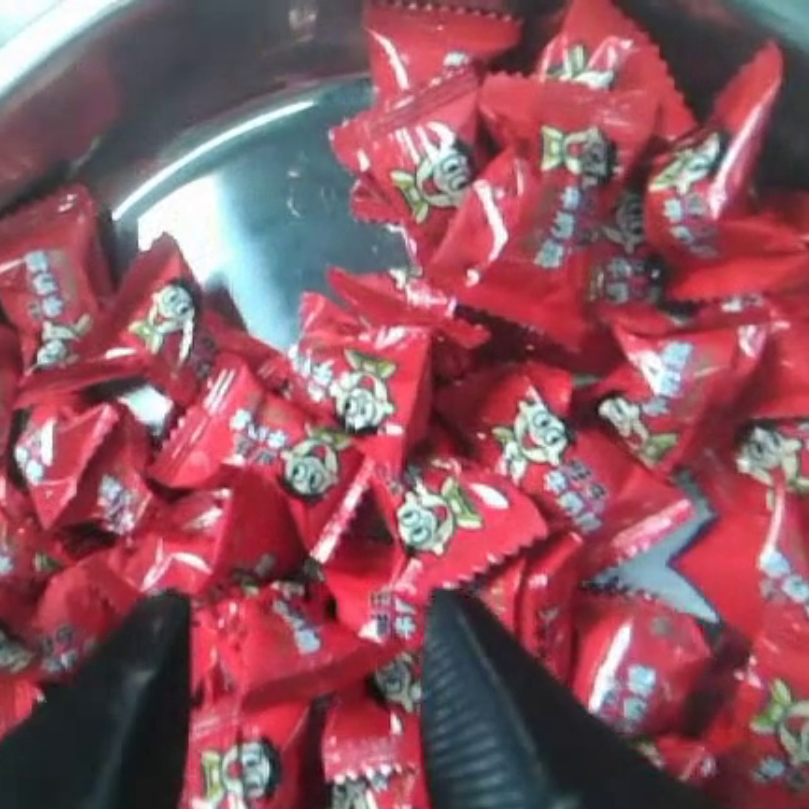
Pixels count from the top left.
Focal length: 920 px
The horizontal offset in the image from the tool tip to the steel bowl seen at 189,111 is 2.4 cm to the left.
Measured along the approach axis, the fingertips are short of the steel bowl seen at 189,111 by 10.4 cm.
